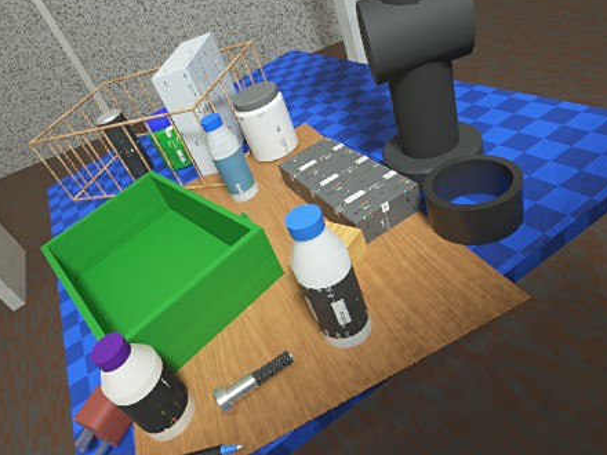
Q1. For the spot at (447, 80) and the bottle at (228, 159), which is farther from the camera?
A1. bottle at (228, 159)

Q2. Looking at this photo, what's the depth of the plug at (101, 422)? Use centimetres.
A2. 38.0

Q3. Estimate depth: the jar at (265, 122). Use centimetres.
A3. 67.4

Q4. Tell me the distance from the viewpoint to the box at (351, 188). Use centimetres.
A4. 53.5

